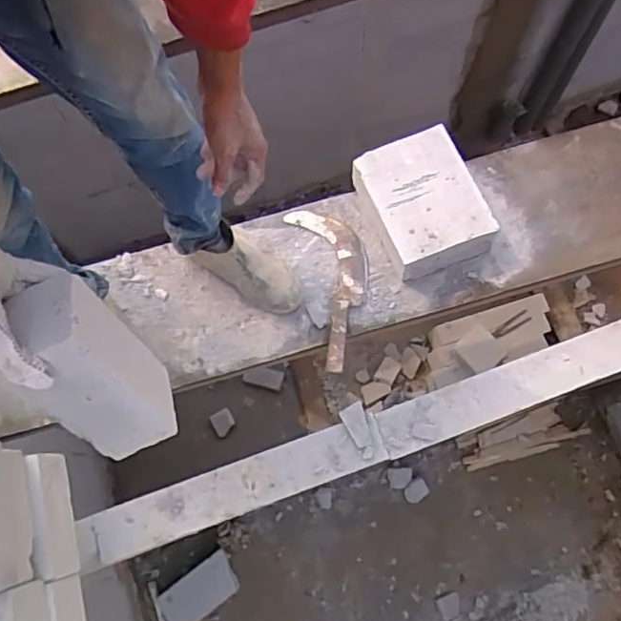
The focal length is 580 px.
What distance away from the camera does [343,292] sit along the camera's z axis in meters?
1.14

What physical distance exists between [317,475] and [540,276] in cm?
58.9

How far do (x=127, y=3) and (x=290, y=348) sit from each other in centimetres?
67.1

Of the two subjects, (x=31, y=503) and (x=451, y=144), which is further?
(x=451, y=144)

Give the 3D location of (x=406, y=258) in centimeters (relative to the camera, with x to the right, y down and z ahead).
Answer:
(17.8, -9.6, 105.7)

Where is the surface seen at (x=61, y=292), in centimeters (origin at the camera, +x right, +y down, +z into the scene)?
(-23.9, -1.8, 56.8)

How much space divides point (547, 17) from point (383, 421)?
6.550 ft

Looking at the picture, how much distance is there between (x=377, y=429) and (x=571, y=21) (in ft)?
7.03

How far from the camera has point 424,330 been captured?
2.83m

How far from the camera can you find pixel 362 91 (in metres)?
2.42

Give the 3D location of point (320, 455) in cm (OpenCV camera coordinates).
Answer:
(2.0, 28.9, 116.3)

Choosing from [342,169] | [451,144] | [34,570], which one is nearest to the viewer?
[34,570]

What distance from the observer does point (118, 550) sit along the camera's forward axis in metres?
1.13

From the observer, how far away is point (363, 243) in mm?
1168

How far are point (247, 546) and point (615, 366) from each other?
2.08 meters

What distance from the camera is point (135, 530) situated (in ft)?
3.75

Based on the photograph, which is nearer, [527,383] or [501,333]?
[527,383]

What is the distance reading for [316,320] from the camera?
3.727 ft

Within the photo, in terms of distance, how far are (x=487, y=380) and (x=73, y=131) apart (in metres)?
1.68

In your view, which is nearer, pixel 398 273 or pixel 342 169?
pixel 398 273

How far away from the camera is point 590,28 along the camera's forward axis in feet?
7.92

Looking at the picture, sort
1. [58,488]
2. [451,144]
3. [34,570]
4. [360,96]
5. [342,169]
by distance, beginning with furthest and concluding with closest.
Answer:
1. [342,169]
2. [360,96]
3. [451,144]
4. [58,488]
5. [34,570]

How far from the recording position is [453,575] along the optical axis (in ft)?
8.69
